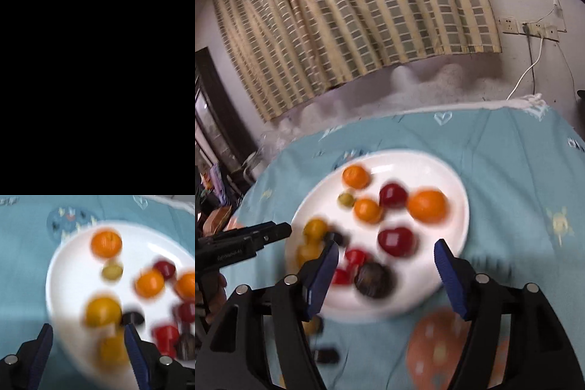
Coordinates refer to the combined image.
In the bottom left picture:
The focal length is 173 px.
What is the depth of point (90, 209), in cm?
30.7
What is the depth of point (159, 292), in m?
0.204
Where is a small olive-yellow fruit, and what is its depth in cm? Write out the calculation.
Location: (112, 271)
Opposite edges: (107, 280), (117, 262)
Apparent span = √((117 − 107)² + (280 − 262)²) = 21 px
Actual span ≈ 2.6 cm
Depth = focal length × actual span / apparent span = 173 × 2.6 / 21 = 21.4 cm
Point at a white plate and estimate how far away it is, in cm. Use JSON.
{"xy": [74, 279], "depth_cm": 21.4}
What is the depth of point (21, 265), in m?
0.213
